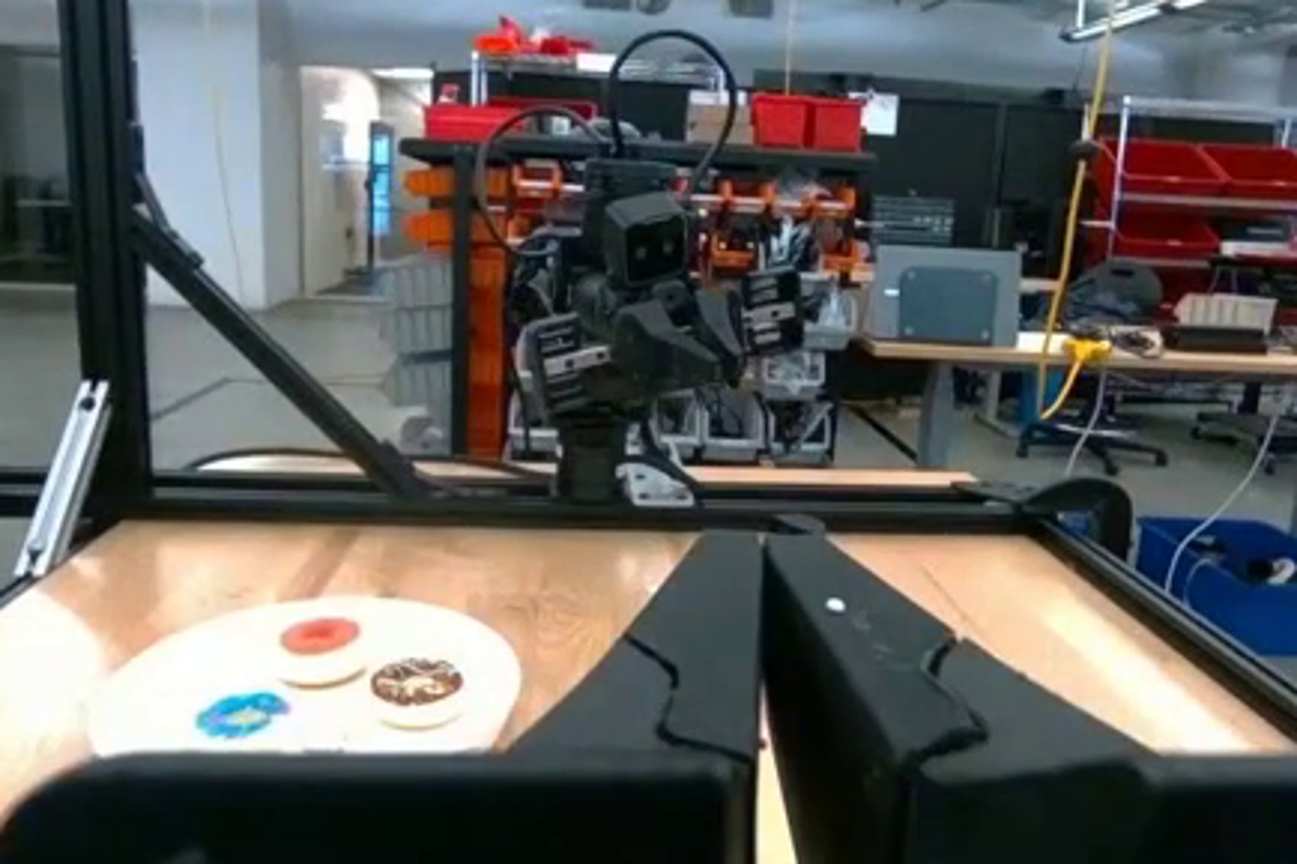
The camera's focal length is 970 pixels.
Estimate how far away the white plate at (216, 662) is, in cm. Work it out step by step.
True span ≈ 19.7 cm
Opposite edges: (111, 678), (521, 674)
Span in the image = √((521 - 111)² + (678 - 674)²) = 410 px
Depth = focal length × true span / span in the image = 970 × 19.7 / 410 = 46.6 cm
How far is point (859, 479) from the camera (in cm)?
87.5
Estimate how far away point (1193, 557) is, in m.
2.491
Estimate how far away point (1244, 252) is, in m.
3.557
